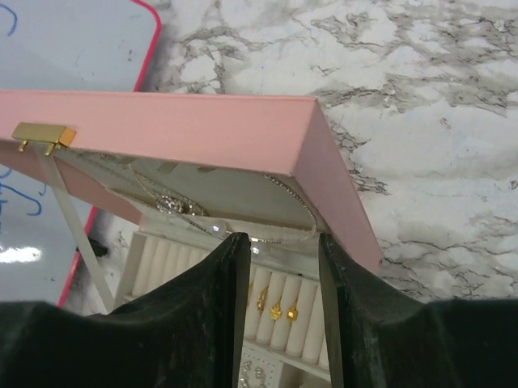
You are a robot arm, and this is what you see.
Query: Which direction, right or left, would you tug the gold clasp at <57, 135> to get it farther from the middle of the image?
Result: Left.
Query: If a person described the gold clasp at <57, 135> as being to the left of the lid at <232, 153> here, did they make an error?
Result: No.
